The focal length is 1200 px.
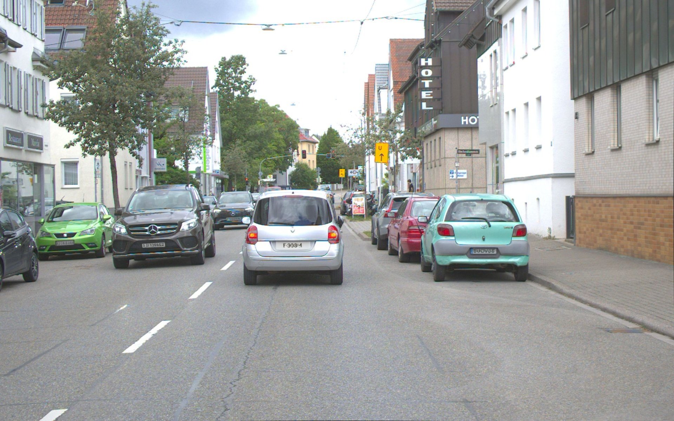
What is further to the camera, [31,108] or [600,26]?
[31,108]

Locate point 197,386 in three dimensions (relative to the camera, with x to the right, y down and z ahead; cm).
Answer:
(-110, 144, 965)

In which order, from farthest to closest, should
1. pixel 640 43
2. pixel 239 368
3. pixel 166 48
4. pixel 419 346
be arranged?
pixel 166 48 → pixel 640 43 → pixel 419 346 → pixel 239 368

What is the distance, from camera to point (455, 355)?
11.7 m

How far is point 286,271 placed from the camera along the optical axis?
19.0 metres

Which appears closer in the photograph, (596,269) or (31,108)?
(596,269)

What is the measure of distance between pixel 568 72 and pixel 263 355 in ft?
69.8

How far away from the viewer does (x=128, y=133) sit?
38.1 m

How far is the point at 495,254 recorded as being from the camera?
66.1ft

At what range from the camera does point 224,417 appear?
27.7ft

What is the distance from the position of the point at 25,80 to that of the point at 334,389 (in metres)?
32.2

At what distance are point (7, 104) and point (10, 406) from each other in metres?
28.9

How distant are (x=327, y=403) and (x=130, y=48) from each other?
31.1 metres

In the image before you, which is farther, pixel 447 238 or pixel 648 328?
pixel 447 238

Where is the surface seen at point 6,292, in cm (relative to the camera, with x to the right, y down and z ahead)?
(-550, 143, 2015)

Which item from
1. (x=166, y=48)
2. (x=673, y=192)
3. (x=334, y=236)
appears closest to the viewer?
(x=334, y=236)

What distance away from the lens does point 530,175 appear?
3621cm

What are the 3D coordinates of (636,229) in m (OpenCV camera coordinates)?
(6.00, 0.46, 23.86)

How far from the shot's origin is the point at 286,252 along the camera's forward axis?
62.7 feet

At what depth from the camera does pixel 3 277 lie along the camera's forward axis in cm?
2004

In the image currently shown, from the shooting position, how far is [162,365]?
35.7 feet

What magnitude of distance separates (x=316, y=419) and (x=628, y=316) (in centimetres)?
770

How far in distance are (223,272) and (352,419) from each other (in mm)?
15721
